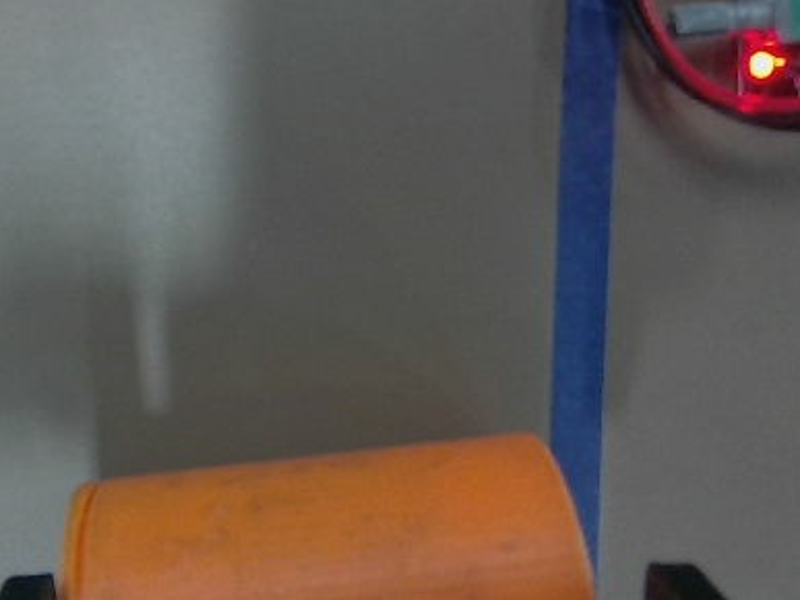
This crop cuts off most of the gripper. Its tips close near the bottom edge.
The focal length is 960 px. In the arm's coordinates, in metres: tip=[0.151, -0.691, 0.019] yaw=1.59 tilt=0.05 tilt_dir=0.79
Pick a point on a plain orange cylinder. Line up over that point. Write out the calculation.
Plain orange cylinder: pixel (402, 590)
Where the gripper would land: (342, 592)
Error right in the picture ≈ 0.007 m
Error up in the picture ≈ 0.009 m
Picture right, in the arm's axes = (cos(yaw), sin(yaw)) = (cos(1.59), sin(1.59)) = (-0.019, 1.000)
Picture up, in the arm's axes = (-sin(yaw), cos(yaw)) = (-1.000, -0.019)
Move = error right · picture right + error up · picture up = 0.007 · (-0.019, 1.000) + 0.009 · (-1.000, -0.019) = (-0.009, 0.007) m
Target = tip + move = (0.151, -0.691) + (-0.009, 0.007) = (0.142, -0.684) m
Length of the move = √((-0.009)² + 0.007²) = 0.011 m
Already lined up (within 0.02 m)? 0.011 < 0.02, so yes
